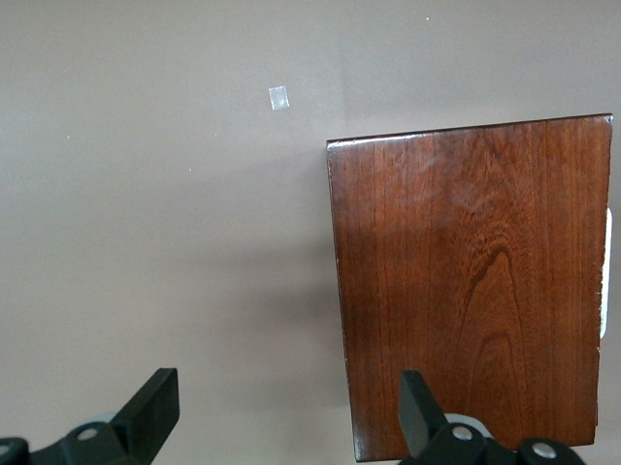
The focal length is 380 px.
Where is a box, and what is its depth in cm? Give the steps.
Pixel: (471, 281)
Opposite edges: (341, 301), (602, 279)
Apparent size = sqrt((602 - 341)^2 + (301 - 279)^2) = 262 px
Physical size: about 25.2 cm
Depth = focal length * physical size / apparent size = 380 * 25.2 / 262 = 36.5 cm
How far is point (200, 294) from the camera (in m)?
0.589
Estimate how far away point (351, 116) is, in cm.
53.5
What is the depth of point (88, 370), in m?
0.619
